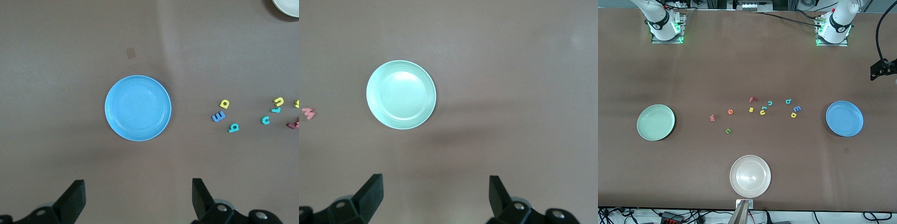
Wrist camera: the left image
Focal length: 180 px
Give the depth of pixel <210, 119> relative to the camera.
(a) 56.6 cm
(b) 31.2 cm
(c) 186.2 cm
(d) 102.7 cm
(a) 56.6 cm
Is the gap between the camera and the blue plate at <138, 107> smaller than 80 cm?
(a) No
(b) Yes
(b) Yes
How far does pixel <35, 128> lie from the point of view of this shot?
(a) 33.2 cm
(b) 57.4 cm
(b) 57.4 cm
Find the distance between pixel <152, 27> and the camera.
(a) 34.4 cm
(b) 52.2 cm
(b) 52.2 cm
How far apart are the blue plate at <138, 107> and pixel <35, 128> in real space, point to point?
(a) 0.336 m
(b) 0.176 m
(a) 0.336 m
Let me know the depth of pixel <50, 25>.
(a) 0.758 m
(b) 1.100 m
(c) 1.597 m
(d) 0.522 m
(d) 0.522 m
